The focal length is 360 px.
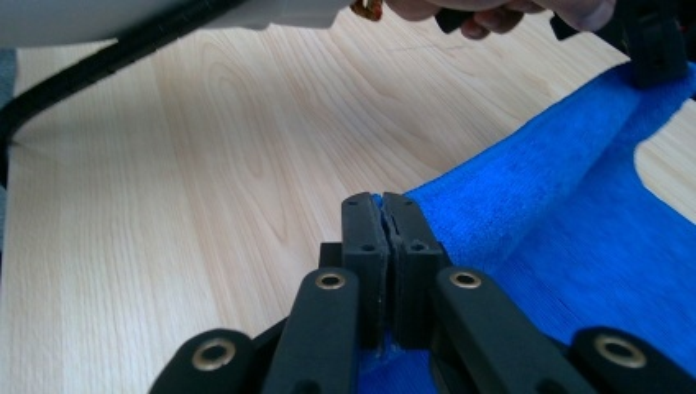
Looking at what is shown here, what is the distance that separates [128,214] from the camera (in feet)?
0.625

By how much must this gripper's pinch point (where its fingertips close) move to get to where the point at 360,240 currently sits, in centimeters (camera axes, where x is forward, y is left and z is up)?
(-3.1, 0.6, -0.3)

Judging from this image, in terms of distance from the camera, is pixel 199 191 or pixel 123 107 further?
pixel 123 107

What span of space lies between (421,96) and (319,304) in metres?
0.272

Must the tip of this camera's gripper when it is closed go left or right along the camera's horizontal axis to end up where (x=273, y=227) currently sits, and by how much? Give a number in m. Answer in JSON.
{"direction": "left", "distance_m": 0.050}

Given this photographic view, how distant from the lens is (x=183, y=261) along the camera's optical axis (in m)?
0.180

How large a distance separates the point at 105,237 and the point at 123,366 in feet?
0.220

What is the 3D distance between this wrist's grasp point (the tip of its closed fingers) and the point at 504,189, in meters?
0.085

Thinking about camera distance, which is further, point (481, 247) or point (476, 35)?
point (476, 35)

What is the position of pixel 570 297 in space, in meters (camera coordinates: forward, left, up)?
(0.203, -0.128, -0.058)

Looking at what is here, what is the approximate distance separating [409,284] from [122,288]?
5.95 inches

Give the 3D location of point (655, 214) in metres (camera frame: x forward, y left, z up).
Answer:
(0.258, -0.225, -0.013)

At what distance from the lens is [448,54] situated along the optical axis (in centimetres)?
35.7

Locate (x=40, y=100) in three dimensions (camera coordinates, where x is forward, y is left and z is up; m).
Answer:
(0.202, 0.175, 0.055)

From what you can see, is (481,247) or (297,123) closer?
(481,247)

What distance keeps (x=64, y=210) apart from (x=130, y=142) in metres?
0.056

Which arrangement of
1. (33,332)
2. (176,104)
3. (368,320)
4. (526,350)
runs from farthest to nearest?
(176,104)
(33,332)
(368,320)
(526,350)

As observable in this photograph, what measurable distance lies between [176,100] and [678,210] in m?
0.382

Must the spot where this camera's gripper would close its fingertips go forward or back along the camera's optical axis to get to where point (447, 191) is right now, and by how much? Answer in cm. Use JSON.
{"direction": "forward", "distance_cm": 4.5}

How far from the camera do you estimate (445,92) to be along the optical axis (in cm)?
31.5

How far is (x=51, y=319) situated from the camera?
0.153 m

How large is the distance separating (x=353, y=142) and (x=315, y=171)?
41 mm

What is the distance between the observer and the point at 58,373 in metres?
0.142

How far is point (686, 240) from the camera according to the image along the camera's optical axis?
9.71 inches

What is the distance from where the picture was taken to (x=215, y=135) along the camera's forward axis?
237 millimetres

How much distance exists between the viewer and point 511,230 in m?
0.166

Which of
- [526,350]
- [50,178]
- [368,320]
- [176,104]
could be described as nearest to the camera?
[526,350]
